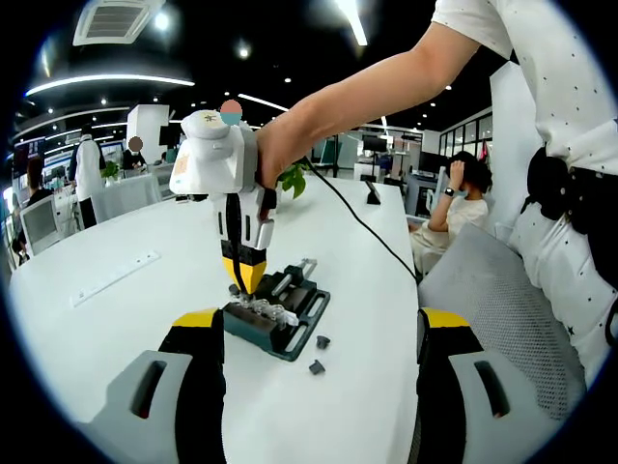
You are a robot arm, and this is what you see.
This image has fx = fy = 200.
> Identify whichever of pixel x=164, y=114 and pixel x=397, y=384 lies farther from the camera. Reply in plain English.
I think pixel x=164, y=114.
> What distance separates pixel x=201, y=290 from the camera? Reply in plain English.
Maybe 0.322 metres.
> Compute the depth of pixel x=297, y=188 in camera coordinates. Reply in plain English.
Around 0.738 metres.
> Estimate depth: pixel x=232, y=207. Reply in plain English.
0.223 metres or so.
